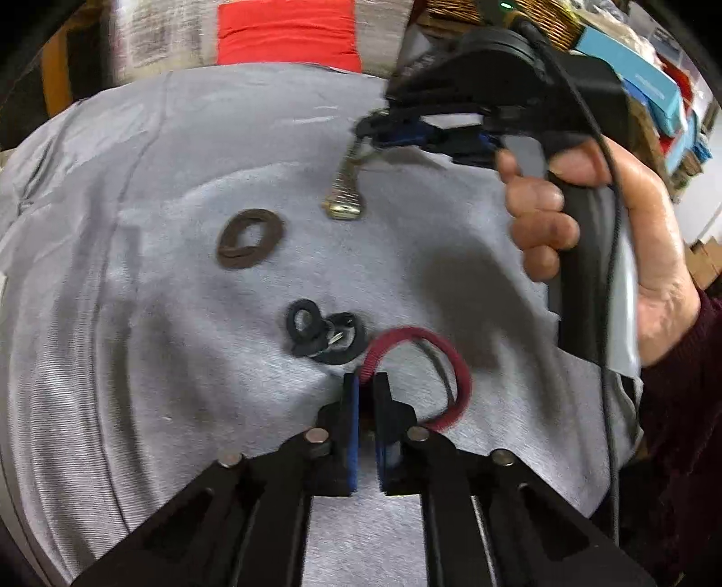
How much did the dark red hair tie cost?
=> The photo can't show what it cost.
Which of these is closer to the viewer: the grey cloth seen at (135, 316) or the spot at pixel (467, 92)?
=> the spot at pixel (467, 92)
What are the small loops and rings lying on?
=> They're lying on a grey fabric surface, with wrinkles and seams in it.
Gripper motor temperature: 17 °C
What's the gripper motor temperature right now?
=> 17 °C
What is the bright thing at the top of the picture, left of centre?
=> A red cushion, it seems
